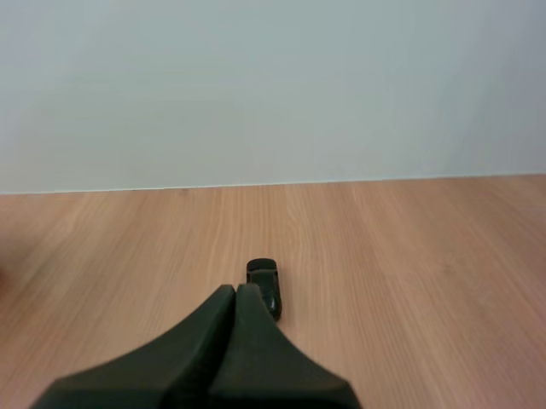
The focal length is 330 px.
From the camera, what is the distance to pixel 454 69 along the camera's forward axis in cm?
36.6

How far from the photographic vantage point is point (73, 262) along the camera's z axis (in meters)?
0.325

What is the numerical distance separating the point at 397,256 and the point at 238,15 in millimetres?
287

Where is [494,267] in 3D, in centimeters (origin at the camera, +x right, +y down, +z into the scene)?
(20.2, 5.5, 30.1)

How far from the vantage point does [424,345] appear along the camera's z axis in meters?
0.239

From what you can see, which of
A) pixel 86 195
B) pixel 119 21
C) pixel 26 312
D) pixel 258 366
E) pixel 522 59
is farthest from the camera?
pixel 86 195

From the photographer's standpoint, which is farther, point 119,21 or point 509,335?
point 119,21

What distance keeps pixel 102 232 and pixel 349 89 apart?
320 mm

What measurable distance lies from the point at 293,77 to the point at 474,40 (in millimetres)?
197

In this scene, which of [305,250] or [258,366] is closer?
[258,366]

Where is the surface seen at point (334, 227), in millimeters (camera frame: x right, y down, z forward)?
(64, 22, 357)

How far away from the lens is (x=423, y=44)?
13.84 inches

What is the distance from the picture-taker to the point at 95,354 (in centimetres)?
24.1

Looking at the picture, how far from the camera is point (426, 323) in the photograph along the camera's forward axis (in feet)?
0.835

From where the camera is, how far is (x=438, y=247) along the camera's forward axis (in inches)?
12.81

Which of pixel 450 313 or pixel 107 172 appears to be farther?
pixel 107 172

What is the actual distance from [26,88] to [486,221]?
1.725ft

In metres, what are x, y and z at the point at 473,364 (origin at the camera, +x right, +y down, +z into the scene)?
(0.137, 0.108, 0.226)

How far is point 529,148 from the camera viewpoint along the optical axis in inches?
16.57

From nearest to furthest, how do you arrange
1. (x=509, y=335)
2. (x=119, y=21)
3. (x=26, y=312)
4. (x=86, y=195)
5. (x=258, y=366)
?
(x=258, y=366) < (x=509, y=335) < (x=26, y=312) < (x=119, y=21) < (x=86, y=195)

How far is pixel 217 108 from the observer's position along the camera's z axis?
381 millimetres

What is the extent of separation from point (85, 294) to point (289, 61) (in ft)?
1.001

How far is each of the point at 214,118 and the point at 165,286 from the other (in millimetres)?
201
